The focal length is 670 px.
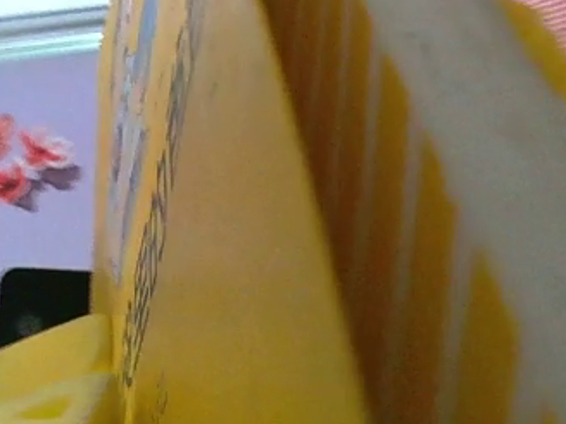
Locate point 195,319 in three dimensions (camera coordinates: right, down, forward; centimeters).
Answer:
(-1.0, 1.2, 7.6)

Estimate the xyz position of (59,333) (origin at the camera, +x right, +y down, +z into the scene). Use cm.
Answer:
(-4.8, 2.6, 14.3)

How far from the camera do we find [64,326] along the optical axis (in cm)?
14.4

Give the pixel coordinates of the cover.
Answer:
(245, 293)

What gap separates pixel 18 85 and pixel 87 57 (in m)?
0.078

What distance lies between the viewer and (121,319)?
0.121m

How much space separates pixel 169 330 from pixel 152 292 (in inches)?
0.45

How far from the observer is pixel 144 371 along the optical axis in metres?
0.097

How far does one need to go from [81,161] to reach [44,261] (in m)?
0.107

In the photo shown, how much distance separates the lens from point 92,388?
85mm

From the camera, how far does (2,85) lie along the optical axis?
2.221 ft

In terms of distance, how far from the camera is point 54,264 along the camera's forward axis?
2.163 ft

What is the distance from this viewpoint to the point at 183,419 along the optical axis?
0.079m

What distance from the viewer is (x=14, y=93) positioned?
678 mm
